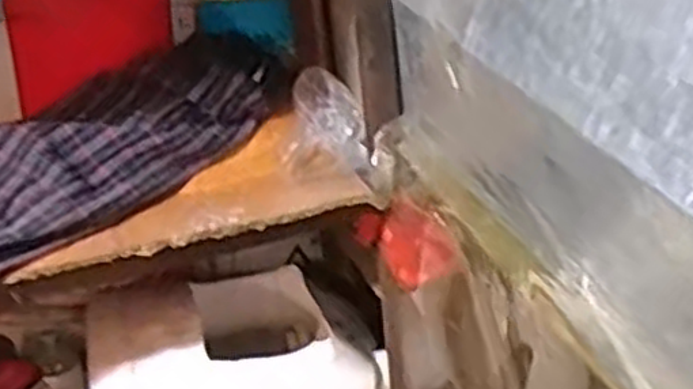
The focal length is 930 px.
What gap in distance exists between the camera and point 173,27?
88.9 centimetres

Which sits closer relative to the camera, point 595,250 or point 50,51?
point 595,250

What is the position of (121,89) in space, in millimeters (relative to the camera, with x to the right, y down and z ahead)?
(-197, -92, 801)

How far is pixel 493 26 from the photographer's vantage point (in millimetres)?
525

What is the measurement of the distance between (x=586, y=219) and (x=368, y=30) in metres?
0.278

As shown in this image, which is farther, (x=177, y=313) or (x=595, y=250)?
(x=177, y=313)

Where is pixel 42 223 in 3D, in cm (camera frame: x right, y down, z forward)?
(-23.2, 2.2, 69.2)

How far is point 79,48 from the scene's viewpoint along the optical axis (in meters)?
0.881

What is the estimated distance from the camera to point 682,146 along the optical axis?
1.243 feet

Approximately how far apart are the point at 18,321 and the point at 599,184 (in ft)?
2.315

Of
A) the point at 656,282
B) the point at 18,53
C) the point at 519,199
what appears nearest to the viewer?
the point at 656,282

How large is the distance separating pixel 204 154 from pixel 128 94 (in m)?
0.085

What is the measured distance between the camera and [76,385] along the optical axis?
3.038 feet

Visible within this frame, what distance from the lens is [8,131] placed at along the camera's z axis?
0.739 metres

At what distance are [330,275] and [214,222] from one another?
35.4cm

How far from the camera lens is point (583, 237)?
471 mm

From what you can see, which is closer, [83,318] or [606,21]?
[606,21]

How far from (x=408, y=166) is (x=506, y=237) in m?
0.130

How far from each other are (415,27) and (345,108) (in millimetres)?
229

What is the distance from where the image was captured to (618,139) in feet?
1.359

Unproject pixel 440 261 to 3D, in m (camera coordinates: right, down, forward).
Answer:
(0.074, 0.054, 0.746)

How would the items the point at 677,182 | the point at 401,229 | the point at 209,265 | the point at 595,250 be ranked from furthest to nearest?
1. the point at 209,265
2. the point at 401,229
3. the point at 595,250
4. the point at 677,182

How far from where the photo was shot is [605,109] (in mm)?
427
